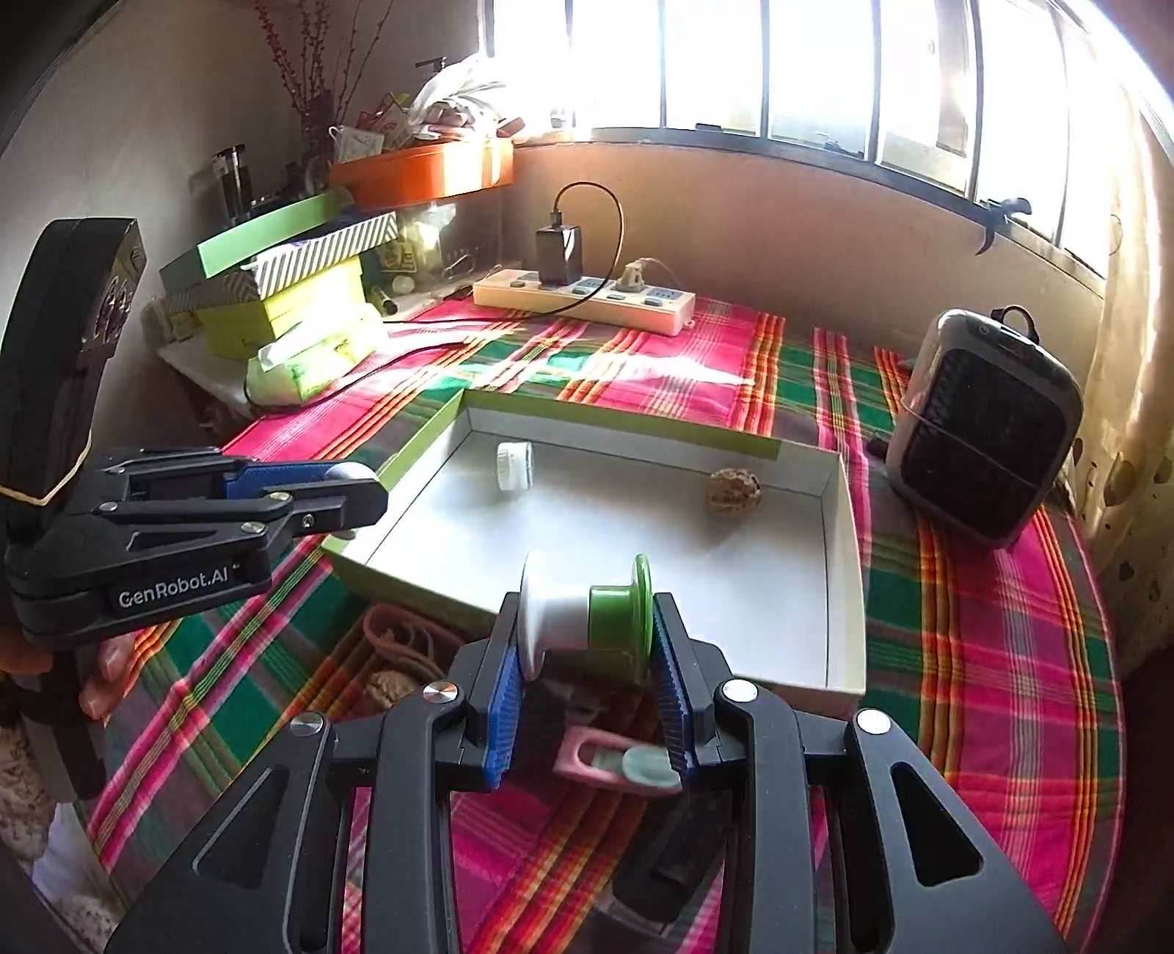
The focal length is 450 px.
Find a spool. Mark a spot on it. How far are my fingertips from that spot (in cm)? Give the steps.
Where the fingertips would meet: pixel (587, 617), depth ~ 12.9 cm
Spool: pixel (609, 621), depth ~ 10.1 cm
Forward = object depth - fingertip depth = 10.1 - 12.9 = -2.8 cm
Right of the fingertips ~ 0.5 cm
Down from the fingertips ~ -0.7 cm
Total distance = sqrt(forward**2 + right**2 + down**2) = sqrt((-2.8)**2 + 0.5**2 + (-0.7)**2) = 2.9 cm
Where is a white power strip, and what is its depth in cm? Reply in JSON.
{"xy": [658, 310], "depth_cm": 41.0}
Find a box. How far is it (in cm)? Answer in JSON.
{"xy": [764, 584], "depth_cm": 20.7}
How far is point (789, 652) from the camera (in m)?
0.179
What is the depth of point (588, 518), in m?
0.243
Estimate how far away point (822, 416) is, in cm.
31.9
